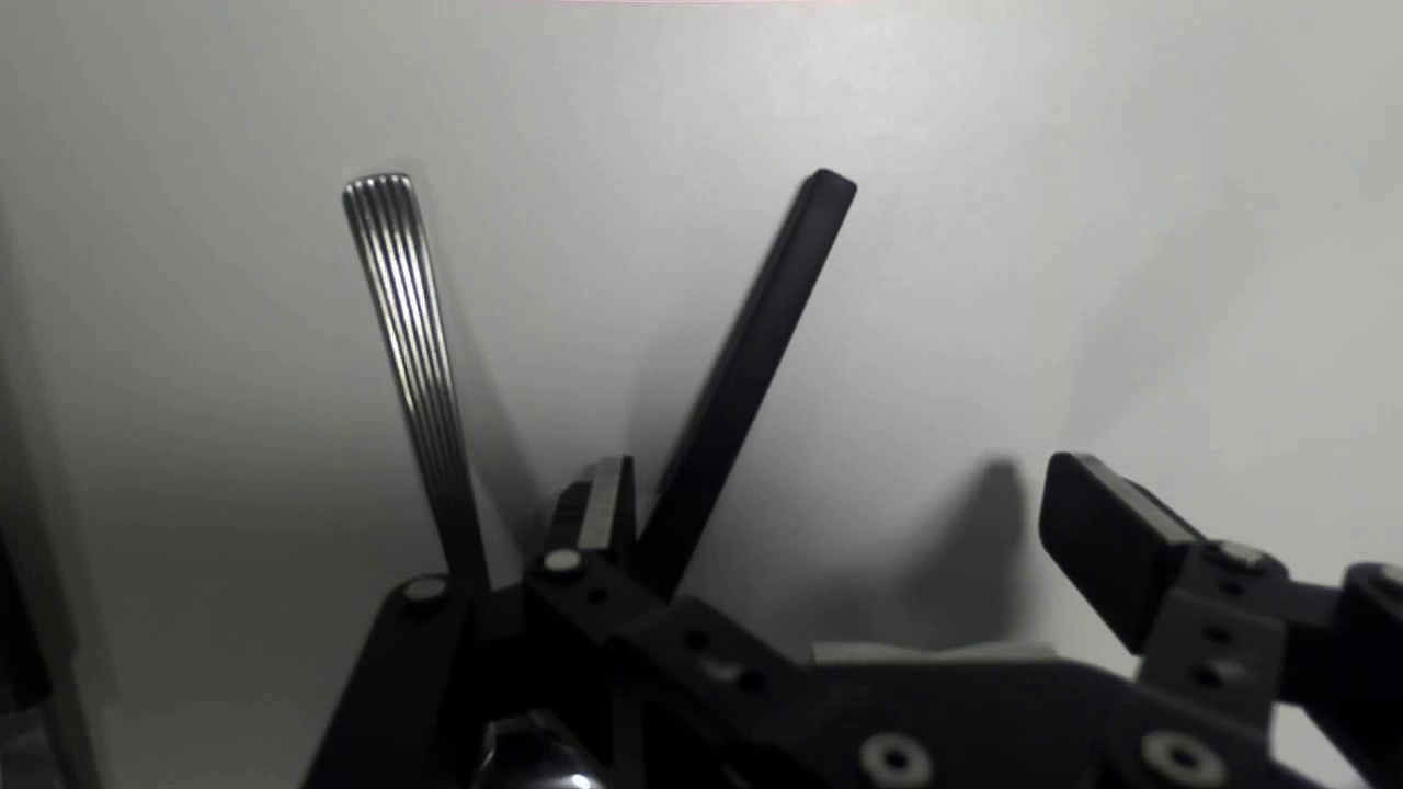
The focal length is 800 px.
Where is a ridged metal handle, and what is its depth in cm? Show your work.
Pixel: (381, 204)
Edges: (372, 175), (486, 571)
Size in pixels = sqrt((486 - 372)**2 + (571 - 175)**2) = 412 px
True size ~ 8.6 cm
Distance from the camera = focal length * true size / size in pixels = 800 * 8.6 / 412 = 16.7 cm
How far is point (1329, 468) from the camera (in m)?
0.19
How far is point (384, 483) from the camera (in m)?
0.17
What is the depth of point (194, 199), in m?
0.16
